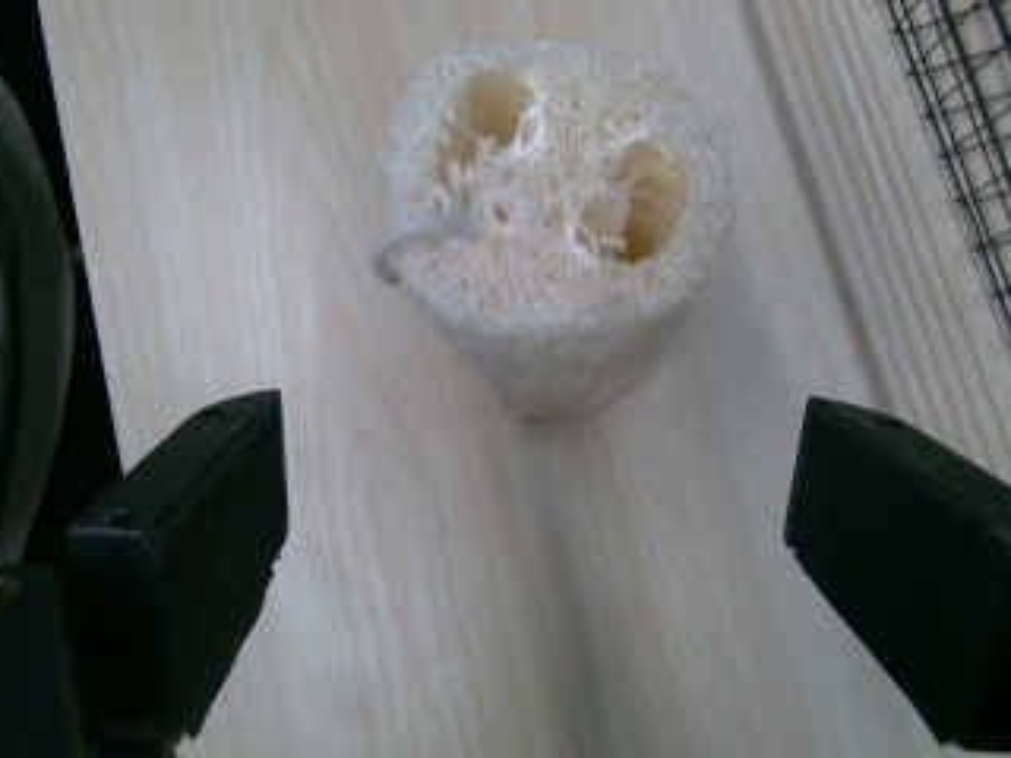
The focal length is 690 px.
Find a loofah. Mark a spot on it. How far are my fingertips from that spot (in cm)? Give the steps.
Where the fingertips would meet: pixel (523, 431), depth ≈ 11.2 cm
Loofah: pixel (554, 222), depth ≈ 11.0 cm
Ahead = object depth − fingertip depth = 11.0 − 11.2 = -0.2 cm
Right of the fingertips ≈ 0.5 cm
Down from the fingertips ≈ -3.4 cm
Distance = √(ahead² + right² + down²) = √((-0.2)² + 0.5² + (-3.4)²) = 3.4 cm
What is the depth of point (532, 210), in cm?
11.0
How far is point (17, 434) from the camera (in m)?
0.274
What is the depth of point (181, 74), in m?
0.212
